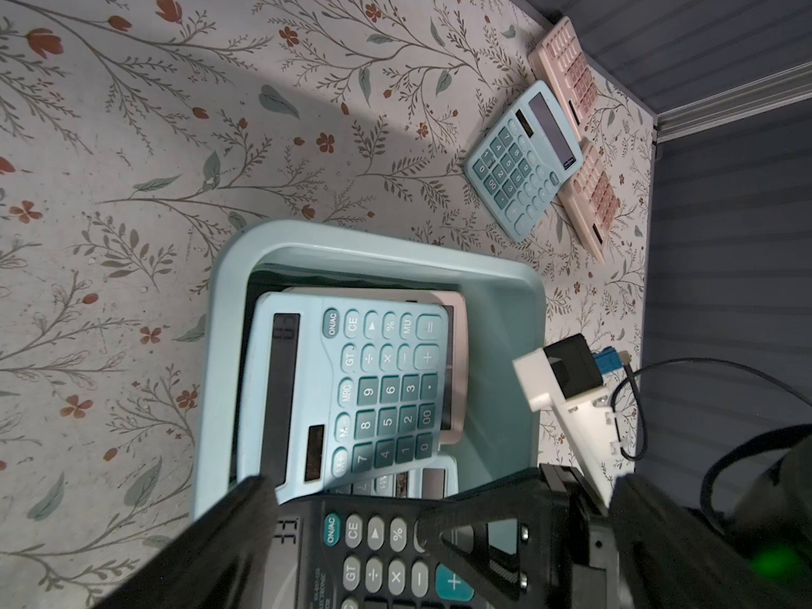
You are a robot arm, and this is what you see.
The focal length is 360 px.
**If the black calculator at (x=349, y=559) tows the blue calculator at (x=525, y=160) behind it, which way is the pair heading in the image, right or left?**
Left.

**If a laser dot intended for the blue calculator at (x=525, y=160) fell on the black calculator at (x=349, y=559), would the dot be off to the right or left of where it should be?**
Left.

